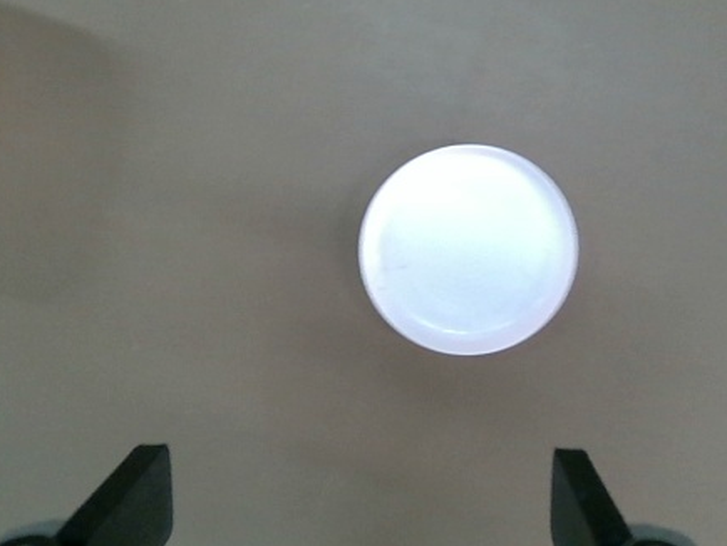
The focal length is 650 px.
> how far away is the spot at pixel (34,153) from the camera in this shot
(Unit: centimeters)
59.9 centimeters
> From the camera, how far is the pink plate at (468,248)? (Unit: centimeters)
56.4 centimeters
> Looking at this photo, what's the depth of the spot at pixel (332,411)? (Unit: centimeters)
62.0 centimeters
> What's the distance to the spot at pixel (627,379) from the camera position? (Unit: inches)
22.9 inches
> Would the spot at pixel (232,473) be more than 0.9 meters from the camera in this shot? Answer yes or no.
No
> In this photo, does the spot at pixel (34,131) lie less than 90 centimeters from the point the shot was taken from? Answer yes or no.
Yes
